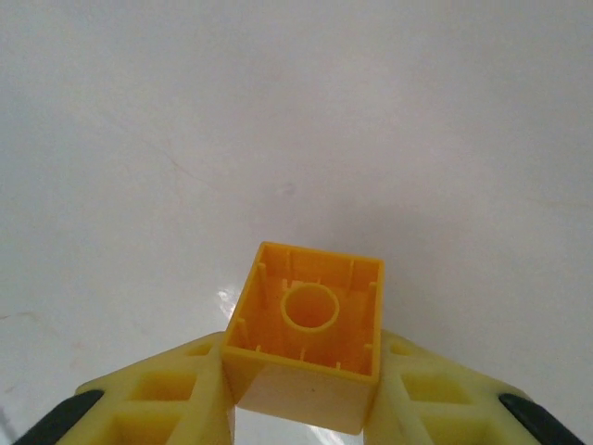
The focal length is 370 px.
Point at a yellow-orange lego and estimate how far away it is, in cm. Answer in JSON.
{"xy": [301, 348], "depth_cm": 7.9}
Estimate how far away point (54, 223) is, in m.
0.16
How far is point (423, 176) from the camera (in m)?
0.12
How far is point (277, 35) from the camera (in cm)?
14.0
